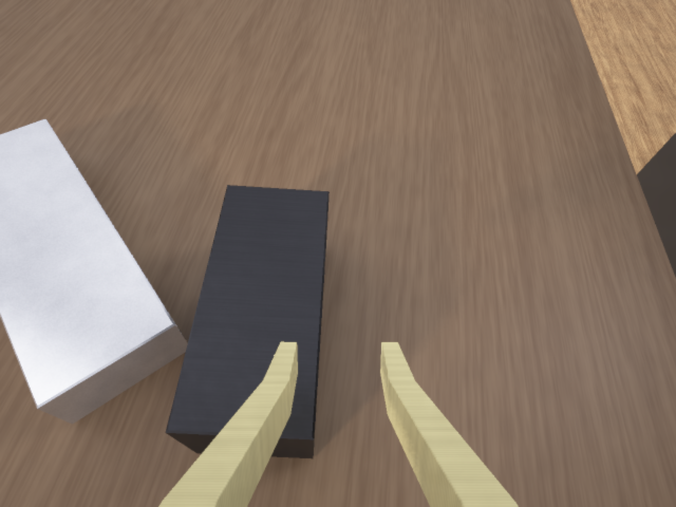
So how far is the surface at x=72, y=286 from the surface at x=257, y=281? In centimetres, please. 9
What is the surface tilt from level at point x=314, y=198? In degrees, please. 0
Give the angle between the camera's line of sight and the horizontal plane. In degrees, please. 56
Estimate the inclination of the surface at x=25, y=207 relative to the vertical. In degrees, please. 90
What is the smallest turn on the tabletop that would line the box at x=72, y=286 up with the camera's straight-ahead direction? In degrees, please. 44
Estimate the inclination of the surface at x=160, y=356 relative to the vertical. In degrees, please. 0
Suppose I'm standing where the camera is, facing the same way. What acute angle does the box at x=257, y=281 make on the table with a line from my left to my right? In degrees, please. 88
